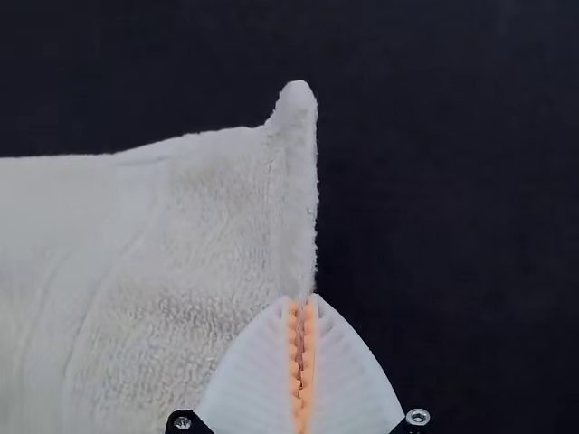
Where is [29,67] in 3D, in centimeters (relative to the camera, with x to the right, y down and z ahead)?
(-16.8, -10.1, 25.4)

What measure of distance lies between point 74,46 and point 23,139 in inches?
2.85

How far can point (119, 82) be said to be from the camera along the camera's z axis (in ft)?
0.749

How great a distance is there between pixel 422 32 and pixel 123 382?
20.5 centimetres

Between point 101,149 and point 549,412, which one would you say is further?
point 101,149

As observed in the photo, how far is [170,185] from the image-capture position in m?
0.191

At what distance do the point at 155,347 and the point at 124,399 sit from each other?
2.3 centimetres

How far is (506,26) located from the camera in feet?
0.723

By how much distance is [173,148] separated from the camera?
0.653ft

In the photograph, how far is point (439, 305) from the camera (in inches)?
6.21

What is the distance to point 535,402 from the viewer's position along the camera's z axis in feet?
0.447

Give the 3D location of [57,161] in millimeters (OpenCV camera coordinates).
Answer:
(-112, -31, 207)

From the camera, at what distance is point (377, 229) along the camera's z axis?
17.4cm

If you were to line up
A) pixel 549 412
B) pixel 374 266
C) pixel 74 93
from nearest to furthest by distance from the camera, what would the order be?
pixel 549 412 → pixel 374 266 → pixel 74 93

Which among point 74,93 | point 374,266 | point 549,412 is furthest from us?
point 74,93

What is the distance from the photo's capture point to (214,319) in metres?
0.162

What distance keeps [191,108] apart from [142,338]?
10.4 centimetres

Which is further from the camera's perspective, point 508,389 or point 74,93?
point 74,93

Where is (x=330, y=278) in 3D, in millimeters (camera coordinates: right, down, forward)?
(11, 17, 167)

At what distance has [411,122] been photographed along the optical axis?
0.638ft

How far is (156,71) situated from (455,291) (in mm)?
172

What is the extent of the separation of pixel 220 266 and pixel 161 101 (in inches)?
3.62
